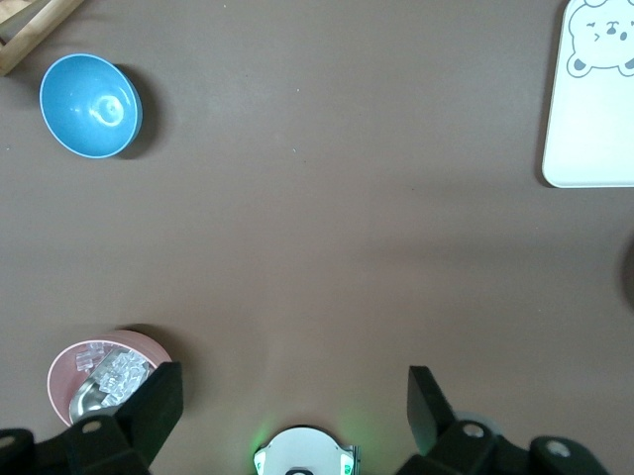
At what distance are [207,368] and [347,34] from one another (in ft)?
1.941

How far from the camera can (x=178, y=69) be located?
554mm

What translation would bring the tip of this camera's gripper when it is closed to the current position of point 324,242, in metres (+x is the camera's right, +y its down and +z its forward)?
(0.017, -0.060, 0.453)

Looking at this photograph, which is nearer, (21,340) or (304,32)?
(304,32)

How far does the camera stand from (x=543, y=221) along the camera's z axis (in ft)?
1.962

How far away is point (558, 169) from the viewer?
57.2cm

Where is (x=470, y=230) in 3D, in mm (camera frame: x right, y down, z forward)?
(237, -19, 605)

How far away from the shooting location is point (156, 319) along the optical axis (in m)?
0.663

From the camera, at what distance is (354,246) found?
61.8cm

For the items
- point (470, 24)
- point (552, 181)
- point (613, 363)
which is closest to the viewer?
point (470, 24)

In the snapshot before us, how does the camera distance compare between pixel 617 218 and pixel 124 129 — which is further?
pixel 617 218

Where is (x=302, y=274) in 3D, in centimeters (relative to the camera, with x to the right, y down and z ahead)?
(-2.9, 5.4, 63.3)

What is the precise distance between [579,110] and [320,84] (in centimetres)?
37.5

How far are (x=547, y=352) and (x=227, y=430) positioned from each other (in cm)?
59.6

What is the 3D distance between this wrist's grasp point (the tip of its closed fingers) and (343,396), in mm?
575

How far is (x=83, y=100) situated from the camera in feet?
1.786

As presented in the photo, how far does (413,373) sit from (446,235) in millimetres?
501

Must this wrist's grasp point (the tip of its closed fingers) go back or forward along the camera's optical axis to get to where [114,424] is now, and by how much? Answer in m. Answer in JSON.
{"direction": "back", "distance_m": 0.057}

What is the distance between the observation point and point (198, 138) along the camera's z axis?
0.579 m

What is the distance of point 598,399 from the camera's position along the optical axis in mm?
681

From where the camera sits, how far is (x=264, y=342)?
0.669 meters

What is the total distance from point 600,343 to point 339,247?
481 millimetres

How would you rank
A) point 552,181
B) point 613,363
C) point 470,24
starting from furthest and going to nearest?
point 613,363, point 552,181, point 470,24

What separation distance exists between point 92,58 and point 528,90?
603mm

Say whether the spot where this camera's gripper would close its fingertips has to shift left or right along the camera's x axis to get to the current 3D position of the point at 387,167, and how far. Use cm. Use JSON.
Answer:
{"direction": "right", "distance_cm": 11.3}

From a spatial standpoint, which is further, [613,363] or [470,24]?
[613,363]

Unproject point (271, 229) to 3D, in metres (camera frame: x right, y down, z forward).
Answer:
(-0.077, -0.020, 0.614)
